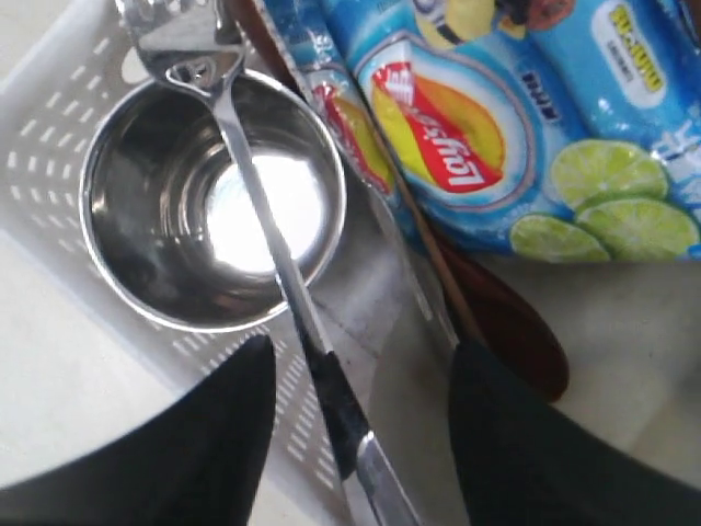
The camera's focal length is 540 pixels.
What's the distance to the blue crisp packet seen at (493, 111) from the camera position, in cm? 12.4 cm
What depth would a depth sensor at the camera report for the reddish-brown wooden spoon seen at (515, 329), in cm? 18.7 cm
How far away from the viewer does point (231, 478) sit, in cm? 8.5 cm
Which is farther out, point (360, 176) or point (587, 116)? point (360, 176)
depth from camera for point (615, 48)
Answer in cm. 10.0 cm
Need to know how much deeper point (515, 355) is than point (451, 163). Answer in cm. 4.5 cm
